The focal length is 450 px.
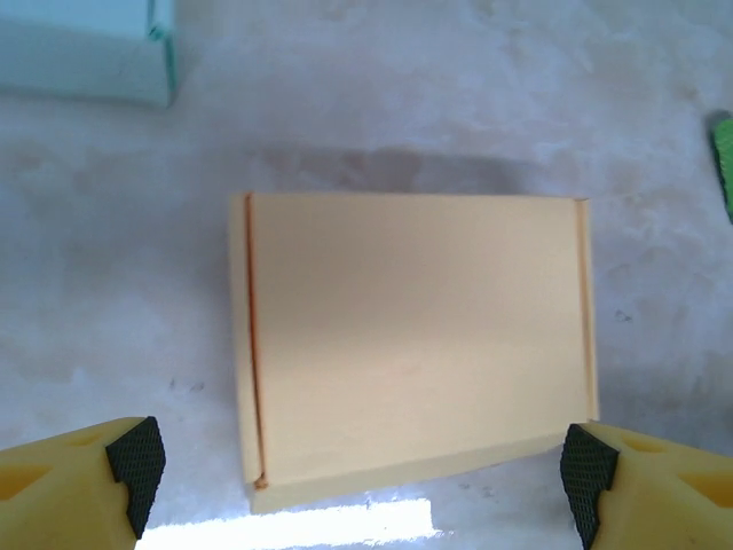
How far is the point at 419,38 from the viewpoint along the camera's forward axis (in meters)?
0.224

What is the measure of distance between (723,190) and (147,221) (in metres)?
0.341

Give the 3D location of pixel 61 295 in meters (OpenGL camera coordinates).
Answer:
(-0.114, -0.006, -0.172)

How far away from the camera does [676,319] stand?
10.68 inches

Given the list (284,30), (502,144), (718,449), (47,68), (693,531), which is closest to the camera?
(693,531)

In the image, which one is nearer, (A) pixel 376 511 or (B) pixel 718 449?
(A) pixel 376 511

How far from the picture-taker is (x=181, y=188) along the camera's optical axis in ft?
0.613

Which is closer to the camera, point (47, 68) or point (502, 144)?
point (47, 68)

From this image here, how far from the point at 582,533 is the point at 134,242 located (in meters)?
0.175

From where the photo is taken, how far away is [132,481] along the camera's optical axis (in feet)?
0.273

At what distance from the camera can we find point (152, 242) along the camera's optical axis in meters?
0.182

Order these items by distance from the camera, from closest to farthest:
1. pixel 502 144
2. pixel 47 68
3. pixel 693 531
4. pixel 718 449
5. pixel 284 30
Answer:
pixel 693 531
pixel 47 68
pixel 284 30
pixel 502 144
pixel 718 449

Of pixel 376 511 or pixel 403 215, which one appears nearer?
pixel 403 215

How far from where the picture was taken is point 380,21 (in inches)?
8.58

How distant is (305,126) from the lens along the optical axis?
0.670 feet

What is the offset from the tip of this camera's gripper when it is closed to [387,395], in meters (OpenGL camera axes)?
(0.010, -0.009, -0.074)

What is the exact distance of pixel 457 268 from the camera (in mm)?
178

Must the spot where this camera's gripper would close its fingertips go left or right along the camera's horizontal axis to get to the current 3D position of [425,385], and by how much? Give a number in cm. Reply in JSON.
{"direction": "right", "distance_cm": 2.5}

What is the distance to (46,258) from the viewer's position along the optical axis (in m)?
0.170

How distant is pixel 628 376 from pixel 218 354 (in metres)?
0.227

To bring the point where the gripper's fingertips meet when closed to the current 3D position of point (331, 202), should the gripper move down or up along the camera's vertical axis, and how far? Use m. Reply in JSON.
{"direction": "up", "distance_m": 0.062}

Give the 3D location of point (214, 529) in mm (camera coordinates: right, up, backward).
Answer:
(-60, -104, -185)

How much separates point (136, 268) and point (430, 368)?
0.403 ft

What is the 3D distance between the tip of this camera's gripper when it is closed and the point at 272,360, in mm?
68

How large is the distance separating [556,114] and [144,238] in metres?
0.221

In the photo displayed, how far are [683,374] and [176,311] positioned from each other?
0.289m

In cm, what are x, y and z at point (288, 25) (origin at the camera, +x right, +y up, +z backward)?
(-3.2, 11.5, -20.4)
